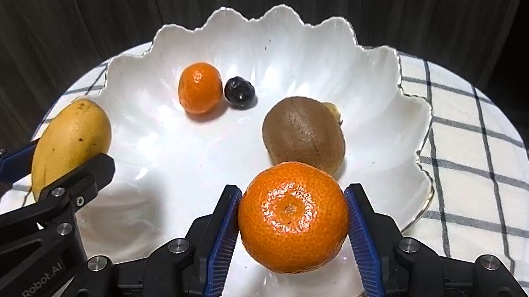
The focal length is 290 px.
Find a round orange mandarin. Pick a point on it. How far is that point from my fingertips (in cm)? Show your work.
Where the fingertips would meet: at (294, 194), depth ≈ 12.9 cm
Round orange mandarin: at (293, 217), depth ≈ 9.5 cm
Forward = object depth - fingertip depth = 9.5 - 12.9 = -3.4 cm
Right of the fingertips ≈ -0.1 cm
Down from the fingertips ≈ -0.1 cm
Total distance = sqrt(forward^2 + right^2 + down^2) = sqrt((-3.4)^2 + (-0.1)^2 + (-0.1)^2) = 3.4 cm
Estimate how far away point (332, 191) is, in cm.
10.4
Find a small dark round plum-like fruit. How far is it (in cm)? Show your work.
Position in the image: (238, 90)
Edges: (234, 77), (246, 109)
Apparent span = sqrt((246 - 234)^2 + (109 - 77)^2) = 34 px
Physical span ≈ 3.3 cm
Depth = focal length * physical span / apparent span = 290 * 3.3 / 34 = 28.1 cm
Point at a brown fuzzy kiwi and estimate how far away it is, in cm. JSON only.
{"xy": [305, 135], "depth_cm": 19.1}
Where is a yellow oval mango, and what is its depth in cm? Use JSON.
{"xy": [69, 142], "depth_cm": 12.1}
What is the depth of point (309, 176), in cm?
10.6
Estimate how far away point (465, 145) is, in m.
0.239
